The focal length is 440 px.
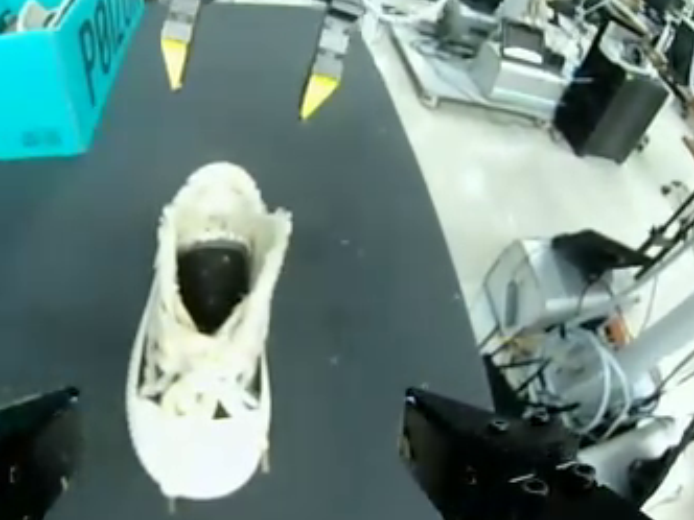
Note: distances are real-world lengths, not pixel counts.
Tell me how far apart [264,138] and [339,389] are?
11.39 inches

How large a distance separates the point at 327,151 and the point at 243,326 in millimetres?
284

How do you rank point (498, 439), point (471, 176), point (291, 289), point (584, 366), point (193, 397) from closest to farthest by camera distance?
point (498, 439), point (193, 397), point (291, 289), point (584, 366), point (471, 176)

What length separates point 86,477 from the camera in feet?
0.79

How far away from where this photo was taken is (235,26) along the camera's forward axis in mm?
626

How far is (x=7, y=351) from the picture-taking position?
268mm

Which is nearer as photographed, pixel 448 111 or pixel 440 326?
pixel 440 326

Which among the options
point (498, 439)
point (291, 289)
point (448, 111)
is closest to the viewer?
point (498, 439)

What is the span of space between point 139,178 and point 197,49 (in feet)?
0.91

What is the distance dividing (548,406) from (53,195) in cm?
117.9

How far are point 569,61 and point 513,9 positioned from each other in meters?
0.45

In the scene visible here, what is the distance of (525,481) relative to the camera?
0.07 meters

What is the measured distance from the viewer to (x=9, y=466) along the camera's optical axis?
0.175 feet

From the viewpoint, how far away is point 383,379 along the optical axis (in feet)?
1.16

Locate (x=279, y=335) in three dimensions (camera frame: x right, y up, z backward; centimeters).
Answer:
(-5.3, -6.0, -34.8)

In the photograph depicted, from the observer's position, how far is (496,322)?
1.14 metres

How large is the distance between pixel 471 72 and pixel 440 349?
1.99 m

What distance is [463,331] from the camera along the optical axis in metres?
0.40

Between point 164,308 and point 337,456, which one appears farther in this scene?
point 337,456

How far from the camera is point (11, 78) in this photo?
0.29 m

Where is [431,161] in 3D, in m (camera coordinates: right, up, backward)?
(0.351, 0.386, -1.735)

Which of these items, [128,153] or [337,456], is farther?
[128,153]

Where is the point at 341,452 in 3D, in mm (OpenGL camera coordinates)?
(2, -142, -309)
